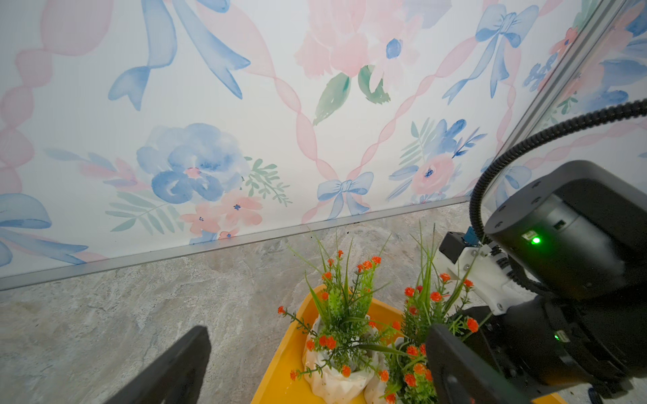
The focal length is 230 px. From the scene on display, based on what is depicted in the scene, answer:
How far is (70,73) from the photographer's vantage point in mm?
251

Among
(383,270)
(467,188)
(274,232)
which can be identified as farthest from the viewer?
(467,188)

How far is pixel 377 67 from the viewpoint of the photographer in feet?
1.231

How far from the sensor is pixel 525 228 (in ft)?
0.424

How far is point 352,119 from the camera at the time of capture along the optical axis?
1.370ft

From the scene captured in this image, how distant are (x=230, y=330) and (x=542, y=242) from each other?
361mm

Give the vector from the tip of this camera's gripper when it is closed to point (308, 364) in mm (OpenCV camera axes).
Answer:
(-13, 127, 176)

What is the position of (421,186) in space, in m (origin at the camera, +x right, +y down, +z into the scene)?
(0.279, -0.049, 0.618)

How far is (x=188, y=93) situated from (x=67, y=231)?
0.916 feet

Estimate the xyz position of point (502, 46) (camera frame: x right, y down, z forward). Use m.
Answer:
(0.358, -0.292, 0.441)

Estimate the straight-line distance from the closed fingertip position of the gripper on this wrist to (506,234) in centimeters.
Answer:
12.5

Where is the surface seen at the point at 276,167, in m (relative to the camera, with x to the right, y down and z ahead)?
(-0.079, -0.066, 0.417)

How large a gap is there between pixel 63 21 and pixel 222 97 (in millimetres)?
155

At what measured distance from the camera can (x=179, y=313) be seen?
337mm

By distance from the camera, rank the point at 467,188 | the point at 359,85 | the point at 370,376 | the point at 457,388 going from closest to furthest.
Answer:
the point at 457,388, the point at 370,376, the point at 359,85, the point at 467,188

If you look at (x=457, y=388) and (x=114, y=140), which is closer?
(x=457, y=388)

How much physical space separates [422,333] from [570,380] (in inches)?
3.36

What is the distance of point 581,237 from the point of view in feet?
0.391

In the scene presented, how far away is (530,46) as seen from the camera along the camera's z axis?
0.464 m

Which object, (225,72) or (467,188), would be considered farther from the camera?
(467,188)

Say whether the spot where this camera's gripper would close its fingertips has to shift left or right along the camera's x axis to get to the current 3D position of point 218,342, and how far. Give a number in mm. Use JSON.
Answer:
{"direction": "left", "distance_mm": 141}

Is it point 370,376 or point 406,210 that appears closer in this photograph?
point 370,376

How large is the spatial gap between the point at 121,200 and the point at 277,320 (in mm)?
298

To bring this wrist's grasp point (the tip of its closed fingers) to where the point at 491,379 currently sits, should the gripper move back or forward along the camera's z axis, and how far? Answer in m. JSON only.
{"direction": "back", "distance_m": 0.030}

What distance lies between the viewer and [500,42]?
0.433 m

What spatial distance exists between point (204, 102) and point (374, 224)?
16.19 inches

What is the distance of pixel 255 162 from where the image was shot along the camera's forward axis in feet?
1.298
